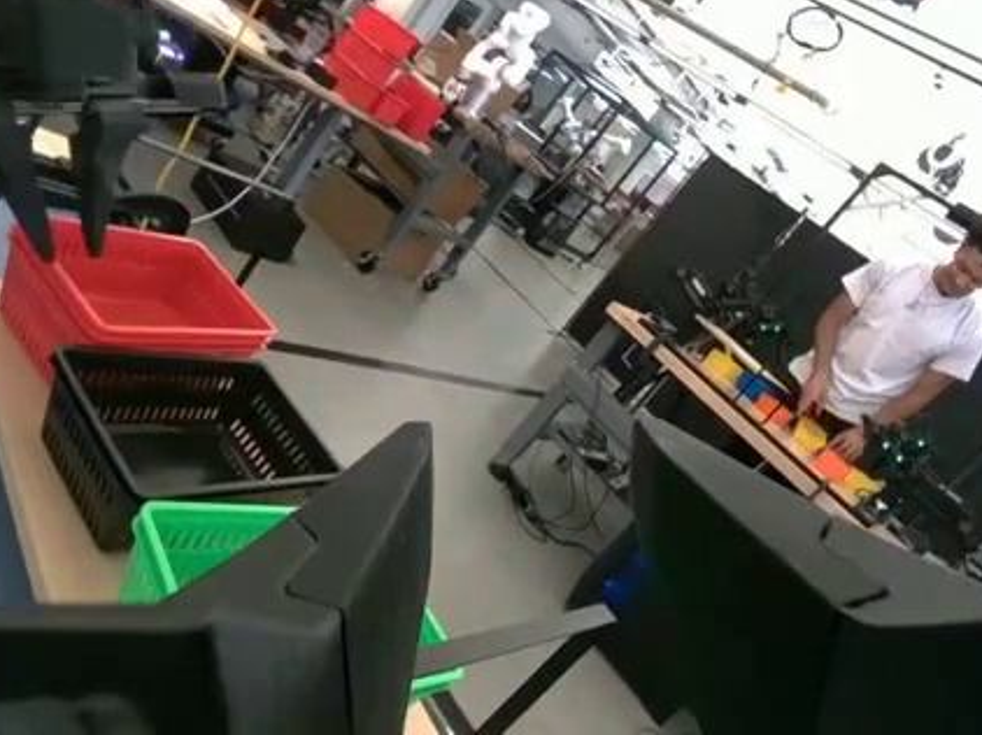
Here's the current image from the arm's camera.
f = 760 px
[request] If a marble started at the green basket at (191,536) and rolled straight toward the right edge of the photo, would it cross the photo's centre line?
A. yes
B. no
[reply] A. yes
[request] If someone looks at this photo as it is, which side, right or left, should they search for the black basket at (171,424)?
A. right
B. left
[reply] B. left
